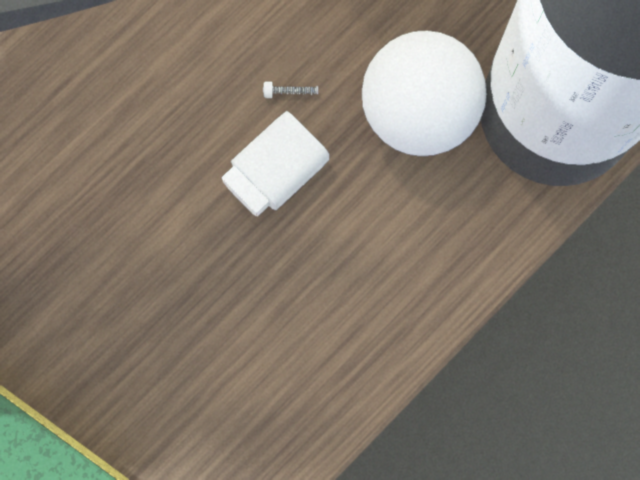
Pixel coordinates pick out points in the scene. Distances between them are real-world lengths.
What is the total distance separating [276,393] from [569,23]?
22.6 cm

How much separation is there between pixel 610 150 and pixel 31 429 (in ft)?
0.91

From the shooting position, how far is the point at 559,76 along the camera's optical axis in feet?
1.32

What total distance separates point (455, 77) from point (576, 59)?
10.2 cm

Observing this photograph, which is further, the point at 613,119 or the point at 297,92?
the point at 297,92

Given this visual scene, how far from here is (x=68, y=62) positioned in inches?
21.25

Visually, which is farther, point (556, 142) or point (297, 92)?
point (297, 92)

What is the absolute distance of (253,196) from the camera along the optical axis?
20.05 inches

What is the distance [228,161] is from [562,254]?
0.70 metres

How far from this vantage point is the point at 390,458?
3.683 ft

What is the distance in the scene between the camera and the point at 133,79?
1.764 feet

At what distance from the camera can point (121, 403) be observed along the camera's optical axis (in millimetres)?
507

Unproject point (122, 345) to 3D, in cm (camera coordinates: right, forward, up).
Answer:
(-9.2, 51.2, -4.9)

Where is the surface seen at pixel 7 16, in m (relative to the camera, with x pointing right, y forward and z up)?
(-0.092, 0.321, 0.066)

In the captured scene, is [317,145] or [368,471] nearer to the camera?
[317,145]

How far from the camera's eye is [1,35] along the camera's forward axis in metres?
0.54

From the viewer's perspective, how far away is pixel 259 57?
539mm

